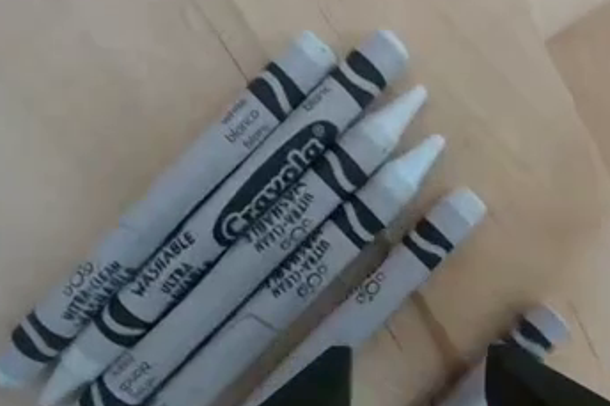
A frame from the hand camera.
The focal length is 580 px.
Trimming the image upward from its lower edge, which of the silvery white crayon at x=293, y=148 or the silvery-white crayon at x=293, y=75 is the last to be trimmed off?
the silvery-white crayon
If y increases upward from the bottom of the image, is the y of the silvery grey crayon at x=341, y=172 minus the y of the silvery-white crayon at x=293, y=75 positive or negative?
negative
